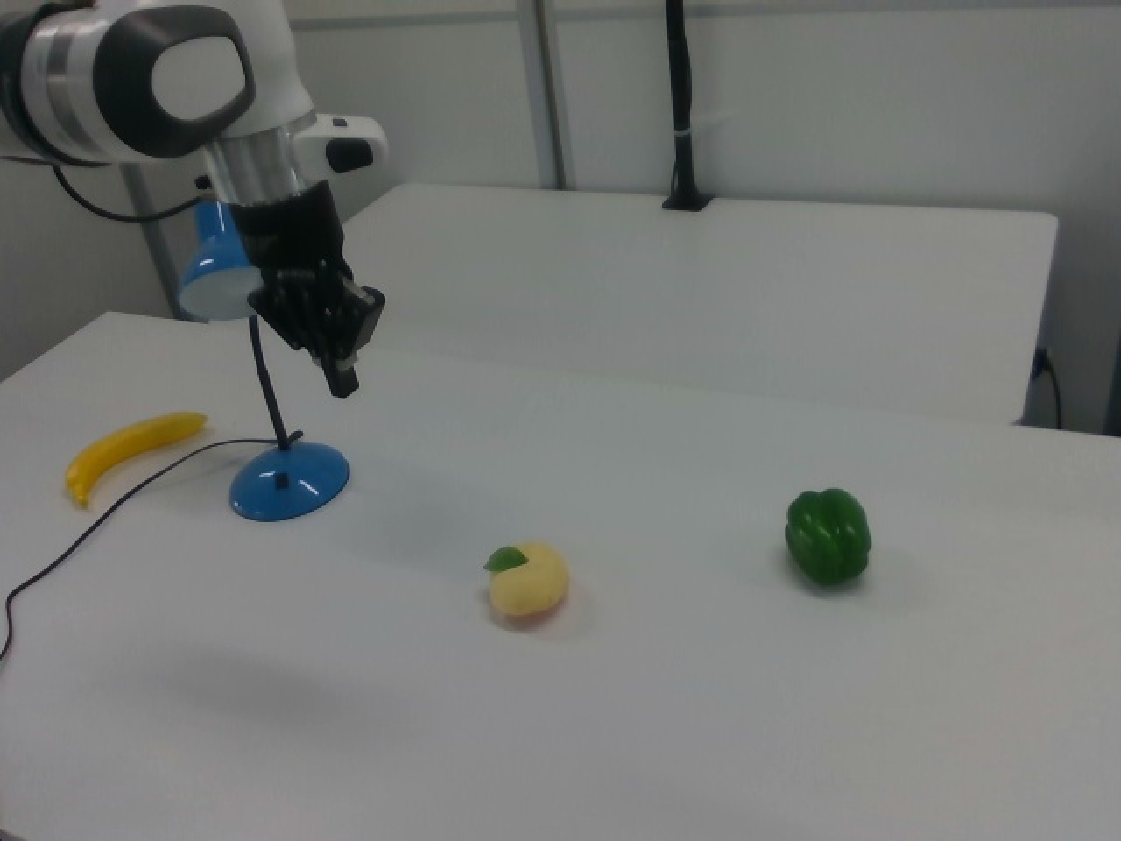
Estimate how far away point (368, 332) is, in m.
0.84
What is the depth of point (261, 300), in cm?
85.9
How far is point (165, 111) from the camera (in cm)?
64.8
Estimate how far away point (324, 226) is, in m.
0.79
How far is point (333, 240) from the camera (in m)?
0.80
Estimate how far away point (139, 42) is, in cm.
63.2
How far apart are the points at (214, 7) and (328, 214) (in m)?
0.17
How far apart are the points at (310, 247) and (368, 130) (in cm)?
9.6
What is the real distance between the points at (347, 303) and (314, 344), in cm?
5.7
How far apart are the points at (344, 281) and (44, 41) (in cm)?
25.3
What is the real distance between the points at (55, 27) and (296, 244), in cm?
20.6
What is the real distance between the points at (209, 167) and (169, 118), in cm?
10.7
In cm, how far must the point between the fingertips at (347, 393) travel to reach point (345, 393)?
1.2
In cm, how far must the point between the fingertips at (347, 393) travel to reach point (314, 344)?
5.4
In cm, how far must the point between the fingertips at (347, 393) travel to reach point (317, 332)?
7.0
